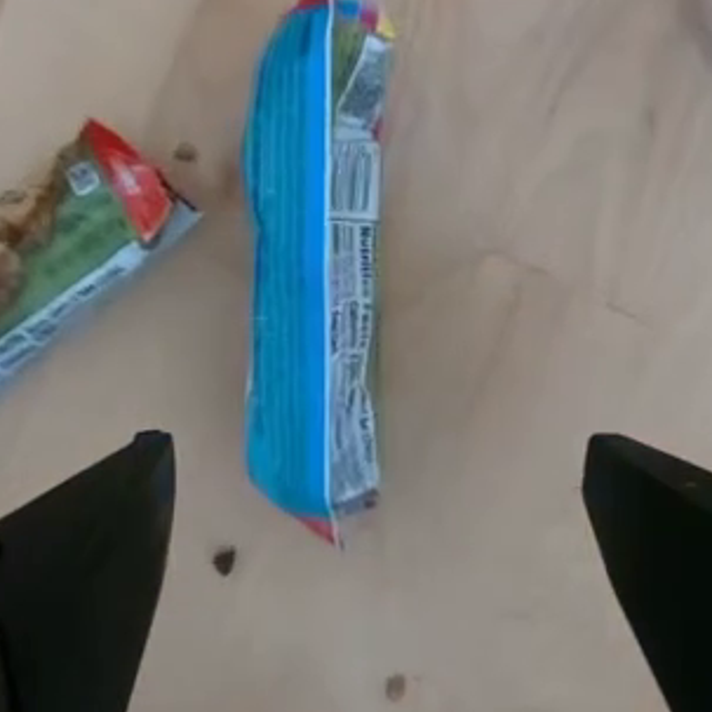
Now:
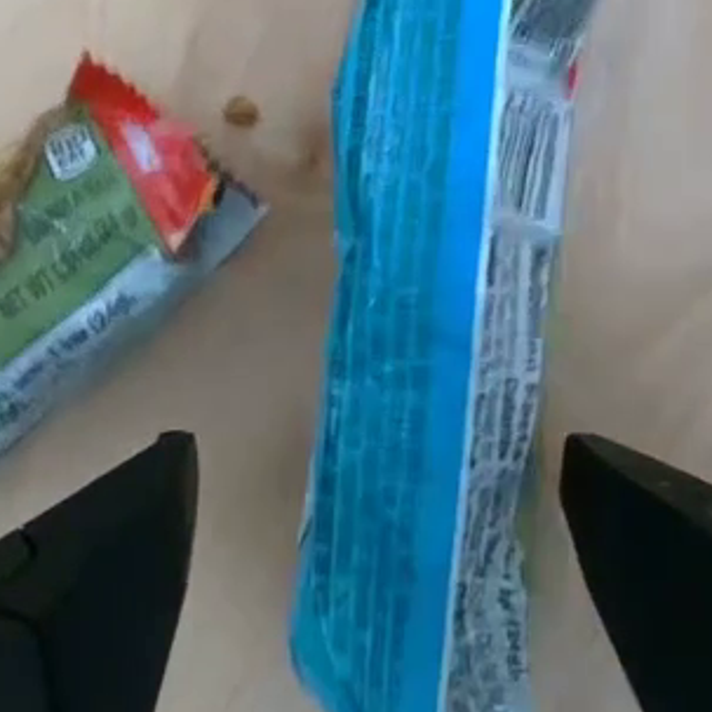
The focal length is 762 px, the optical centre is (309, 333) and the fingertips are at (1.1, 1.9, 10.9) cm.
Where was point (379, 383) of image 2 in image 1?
[278, 309]
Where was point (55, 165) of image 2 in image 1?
[74, 187]
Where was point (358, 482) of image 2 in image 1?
[274, 362]
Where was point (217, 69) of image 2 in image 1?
[171, 125]
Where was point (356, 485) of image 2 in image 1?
[273, 364]
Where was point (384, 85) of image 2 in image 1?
[268, 151]
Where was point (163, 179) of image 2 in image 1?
[140, 200]
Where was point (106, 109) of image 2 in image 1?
[105, 153]
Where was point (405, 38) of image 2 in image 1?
[277, 124]
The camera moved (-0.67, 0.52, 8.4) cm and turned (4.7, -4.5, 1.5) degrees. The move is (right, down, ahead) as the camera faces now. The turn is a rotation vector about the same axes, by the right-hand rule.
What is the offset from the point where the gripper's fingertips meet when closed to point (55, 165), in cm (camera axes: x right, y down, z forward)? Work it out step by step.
In image 1: (74, 187)
Lens distortion: small
Corrected for the turn = (74, 187) rotated by (-4.7, 4.5, -1.5) degrees = (138, 258)
Shift in y = 258 − 165 = 93 px
Pixels from centre = 258 − 333 = -75 px
Depth = (focal length × move down − pixels from centre × move ahead) / shift = (762 × 0.52 − (-75) × 8.4) / 93 = (396.24 − (-630)) / 93 = 1026.24 / 93 = 11.0 cm
Right of the camera = (x − centre x) × depth / focal length = (55 − 309) × 11.0 / 762 = -3.7 cm
Down from the camera = (y − centre y) × depth / focal length = (165 − 333) × 11.0 / 762 = -2.4 cm
Offset = (right, down, depth) − fingertips = (-3.7, -2.4, 11.0) − (1.1, 1.9, 10.9) = (-4.8, -4.3, 0.1) cm
Between the fingers? no
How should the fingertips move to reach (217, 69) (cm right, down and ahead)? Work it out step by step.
In image 1: (171, 125)
Lens distortion: small
Corrected for the turn = (171, 125) rotated by (-4.7, 4.5, -1.5) degrees = (230, 196)
Shift in y = 196 − 69 = 127 px
Pixels from centre = 196 − 333 = -137 px
Depth = (focal length × move down − pixels from centre × move ahead) / shift = (762 × 0.52 − (-137) × 8.4) / 127 = (396.24 − (-1150.8)) / 127 = 1547.04 / 127 = 12.2 cm
Right of the camera = (x − centre x) × depth / focal length = (217 − 309) × 12.2 / 762 = -1.5 cm
Down from the camera = (y − centre y) × depth / focal length = (69 − 333) × 12.2 / 762 = -4.2 cm
Offset = (right, down, depth) − fingertips = (-1.5, -4.2, 12.2) − (1.1, 1.9, 10.9) = (-2.6, -6.1, 1.3) cm
Between the fingers? no
